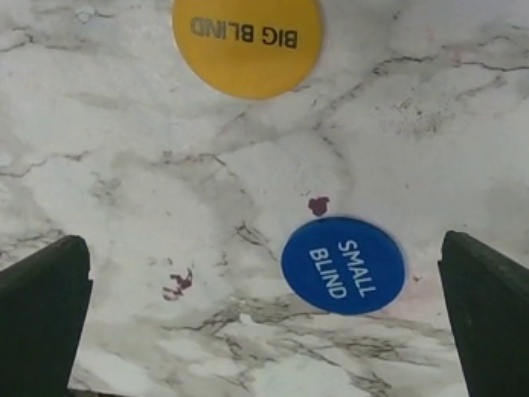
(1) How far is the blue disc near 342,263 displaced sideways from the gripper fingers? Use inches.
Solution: Right 1.1 inches.
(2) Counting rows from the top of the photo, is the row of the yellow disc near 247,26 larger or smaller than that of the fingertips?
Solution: Smaller.
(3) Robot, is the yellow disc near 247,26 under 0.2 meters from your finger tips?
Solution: Yes.
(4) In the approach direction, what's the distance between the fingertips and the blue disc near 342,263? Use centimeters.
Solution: 4.2 centimeters.
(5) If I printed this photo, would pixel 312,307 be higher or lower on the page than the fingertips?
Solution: Lower.
